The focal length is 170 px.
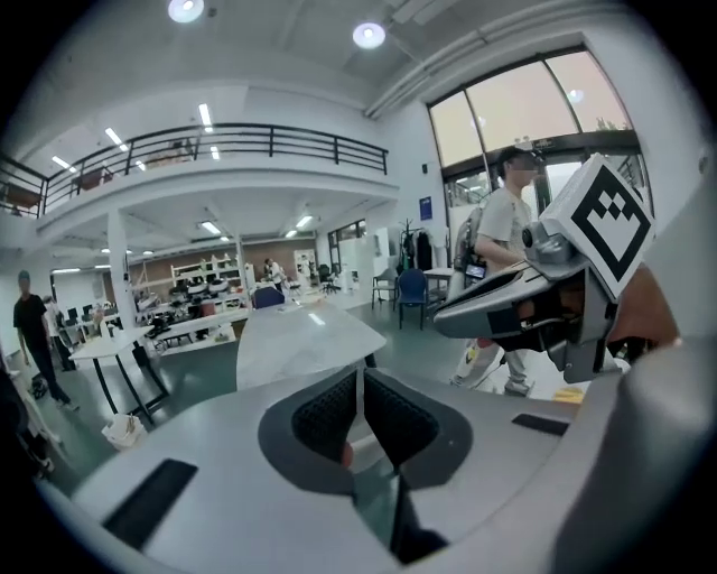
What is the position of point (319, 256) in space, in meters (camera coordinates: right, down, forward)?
(-1.440, -0.994, 5.776)

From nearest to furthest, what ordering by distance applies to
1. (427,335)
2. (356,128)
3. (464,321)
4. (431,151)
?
(464,321) < (427,335) < (431,151) < (356,128)

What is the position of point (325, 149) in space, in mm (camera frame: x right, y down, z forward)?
(-700, -2673, 2779)

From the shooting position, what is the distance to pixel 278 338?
0.84 m

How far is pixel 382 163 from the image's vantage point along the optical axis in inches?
138.66

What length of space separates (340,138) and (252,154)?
5.926 feet

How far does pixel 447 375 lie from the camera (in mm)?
1384

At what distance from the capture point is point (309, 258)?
5.88 meters

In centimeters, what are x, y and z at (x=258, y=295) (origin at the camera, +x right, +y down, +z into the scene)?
(-128.2, 13.8, 191.5)

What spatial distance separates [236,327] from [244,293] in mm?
682

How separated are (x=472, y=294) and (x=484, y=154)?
363.7 cm

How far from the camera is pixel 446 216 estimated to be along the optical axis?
2.96m

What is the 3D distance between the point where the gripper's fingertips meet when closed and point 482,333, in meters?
0.09

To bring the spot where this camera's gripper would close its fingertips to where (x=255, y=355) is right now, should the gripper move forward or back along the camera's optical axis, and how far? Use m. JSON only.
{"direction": "forward", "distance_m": 0.548}

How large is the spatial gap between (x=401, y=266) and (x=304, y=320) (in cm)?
283.8

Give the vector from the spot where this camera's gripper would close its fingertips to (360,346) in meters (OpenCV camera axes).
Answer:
(-0.011, 0.226, 0.613)

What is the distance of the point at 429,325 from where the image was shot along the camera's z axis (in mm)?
2408

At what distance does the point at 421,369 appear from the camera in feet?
5.02

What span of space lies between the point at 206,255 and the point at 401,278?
3507 mm

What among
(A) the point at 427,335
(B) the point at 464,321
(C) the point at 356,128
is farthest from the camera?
(C) the point at 356,128

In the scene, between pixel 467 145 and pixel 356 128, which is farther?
pixel 356 128

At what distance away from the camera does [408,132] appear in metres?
2.96

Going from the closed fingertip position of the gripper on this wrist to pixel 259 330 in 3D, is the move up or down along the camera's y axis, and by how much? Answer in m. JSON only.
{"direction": "down", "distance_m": 0.233}

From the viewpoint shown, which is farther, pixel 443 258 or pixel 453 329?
pixel 443 258

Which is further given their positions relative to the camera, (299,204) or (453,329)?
(299,204)

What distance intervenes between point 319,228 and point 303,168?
3270mm

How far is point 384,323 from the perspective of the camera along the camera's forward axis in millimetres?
2730
